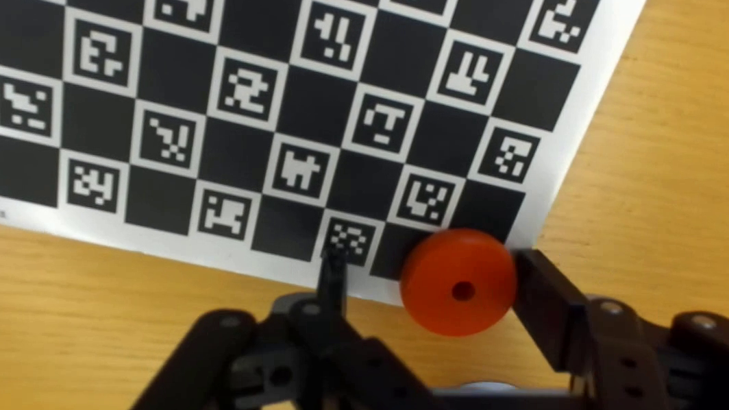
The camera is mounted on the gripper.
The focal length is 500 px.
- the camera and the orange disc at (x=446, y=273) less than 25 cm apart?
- yes
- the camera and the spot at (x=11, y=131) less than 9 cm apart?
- no
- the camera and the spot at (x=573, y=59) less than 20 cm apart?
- yes
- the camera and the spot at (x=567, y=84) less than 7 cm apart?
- no
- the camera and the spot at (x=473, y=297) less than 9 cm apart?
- no
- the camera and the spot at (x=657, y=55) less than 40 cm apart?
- yes
